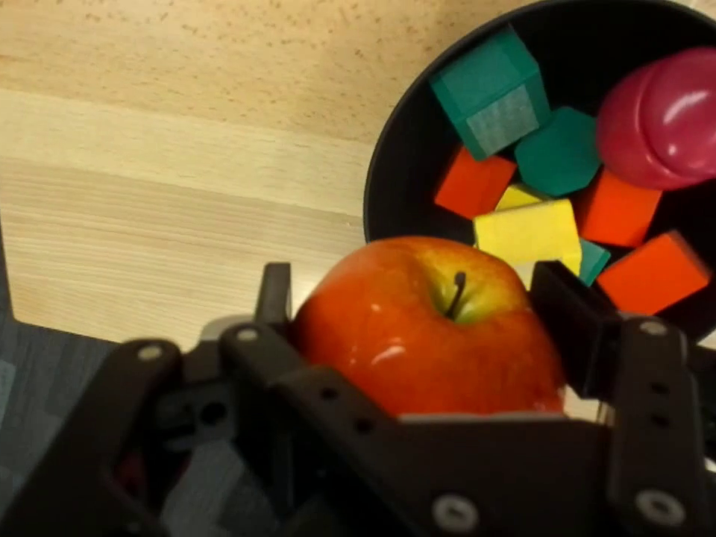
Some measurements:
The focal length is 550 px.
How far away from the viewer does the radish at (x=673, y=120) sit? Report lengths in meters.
0.208 m
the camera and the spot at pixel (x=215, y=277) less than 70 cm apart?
yes
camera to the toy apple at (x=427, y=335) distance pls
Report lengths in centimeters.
13.3 cm
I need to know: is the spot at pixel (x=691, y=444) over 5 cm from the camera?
yes
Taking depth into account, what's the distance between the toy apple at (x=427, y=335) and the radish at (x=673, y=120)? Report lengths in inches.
5.6 in
